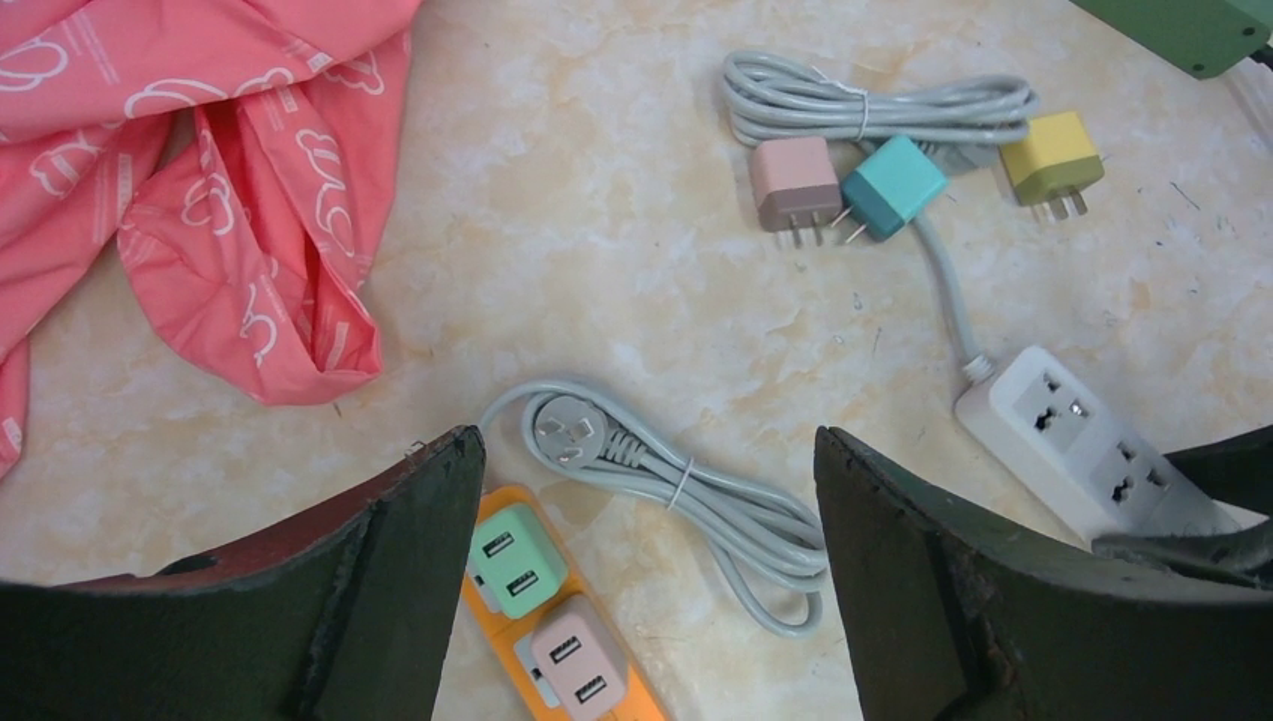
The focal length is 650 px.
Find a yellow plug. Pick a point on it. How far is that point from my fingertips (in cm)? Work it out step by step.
Where the fingertips would meet: at (647, 445), depth: about 14.9 cm
Yellow plug: at (1054, 164), depth: about 36.4 cm
Forward = object depth - fingertip depth = 36.4 - 14.9 = 21.5 cm
Right of the fingertips: about 23.1 cm
Down from the fingertips: about -13.0 cm
Straight-line distance = sqrt(forward^2 + right^2 + down^2) = sqrt(21.5^2 + 23.1^2 + (-13.0)^2) = 34.1 cm
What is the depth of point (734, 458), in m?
0.348
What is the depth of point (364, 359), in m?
0.296
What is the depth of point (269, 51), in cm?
29.4
